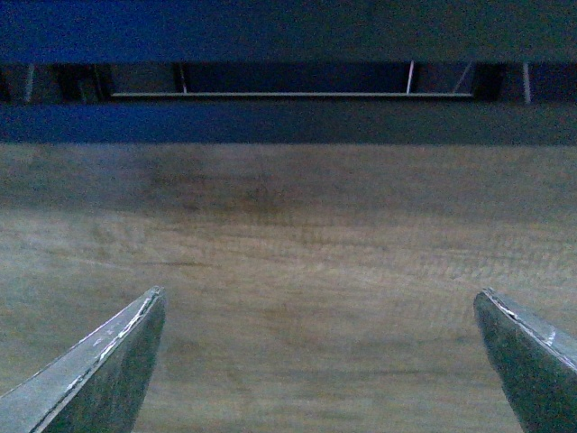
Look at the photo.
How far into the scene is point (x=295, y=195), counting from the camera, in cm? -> Depth: 21.8 cm.
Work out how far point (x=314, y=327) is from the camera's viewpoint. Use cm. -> The camera is 26.7 cm from point (x=314, y=327).
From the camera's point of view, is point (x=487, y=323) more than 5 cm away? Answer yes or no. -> Yes
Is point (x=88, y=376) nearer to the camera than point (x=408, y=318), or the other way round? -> Going with point (x=88, y=376).
